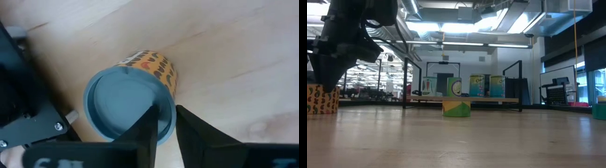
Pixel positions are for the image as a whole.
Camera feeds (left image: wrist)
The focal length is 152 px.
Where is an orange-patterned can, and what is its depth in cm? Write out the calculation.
Position in the image: (133, 102)
Edge pixels: (83, 95), (173, 98)
Apparent size = sqrt((173 - 83)**2 + (98 - 95)**2) = 90 px
True size ~ 5.6 cm
Distance from the camera = focal length * true size / apparent size = 152 * 5.6 / 90 = 9.5 cm
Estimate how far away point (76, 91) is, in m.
0.166
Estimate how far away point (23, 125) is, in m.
0.158
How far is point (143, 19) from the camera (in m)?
0.122
